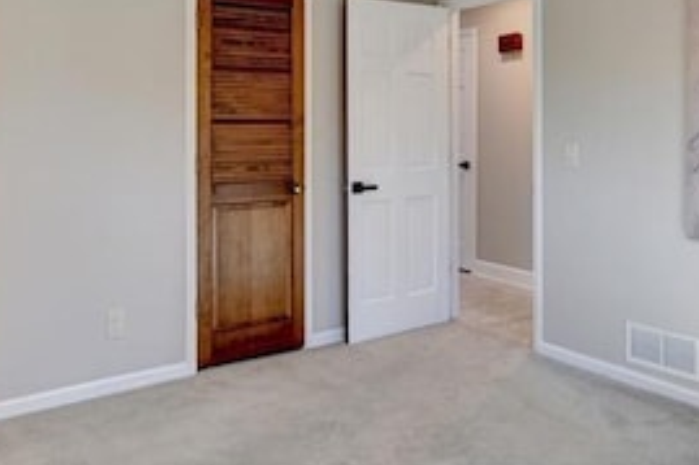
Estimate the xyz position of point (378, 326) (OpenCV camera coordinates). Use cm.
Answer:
(20, 54, 458)

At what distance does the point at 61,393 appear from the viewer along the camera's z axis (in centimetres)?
372

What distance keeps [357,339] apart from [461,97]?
2.83 meters

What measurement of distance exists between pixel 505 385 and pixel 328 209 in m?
1.45

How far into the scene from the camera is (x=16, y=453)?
3217mm

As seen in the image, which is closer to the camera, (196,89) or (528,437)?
(528,437)

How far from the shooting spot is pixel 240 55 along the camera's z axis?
399cm

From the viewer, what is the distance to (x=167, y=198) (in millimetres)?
3872

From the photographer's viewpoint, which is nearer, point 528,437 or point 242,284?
point 528,437

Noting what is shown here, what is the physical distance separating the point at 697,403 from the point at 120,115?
308 centimetres

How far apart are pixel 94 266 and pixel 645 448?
2628 millimetres

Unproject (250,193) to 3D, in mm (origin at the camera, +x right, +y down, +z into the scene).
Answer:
(-529, -244, 4144)

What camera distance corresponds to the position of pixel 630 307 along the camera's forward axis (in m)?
3.66

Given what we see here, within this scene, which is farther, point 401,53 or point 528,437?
point 401,53

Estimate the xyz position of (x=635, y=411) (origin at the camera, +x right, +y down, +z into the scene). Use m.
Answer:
(1.32, 0.80, 3.36)

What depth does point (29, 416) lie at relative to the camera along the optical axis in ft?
11.8

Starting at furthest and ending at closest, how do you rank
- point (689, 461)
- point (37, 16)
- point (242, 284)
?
point (242, 284) → point (37, 16) → point (689, 461)

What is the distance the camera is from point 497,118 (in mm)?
6143

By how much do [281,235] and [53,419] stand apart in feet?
4.66

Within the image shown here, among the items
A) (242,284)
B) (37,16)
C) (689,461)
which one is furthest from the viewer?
(242,284)

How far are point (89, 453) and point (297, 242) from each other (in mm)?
1569

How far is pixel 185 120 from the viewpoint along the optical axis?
3.86 meters

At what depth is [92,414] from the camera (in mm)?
3597
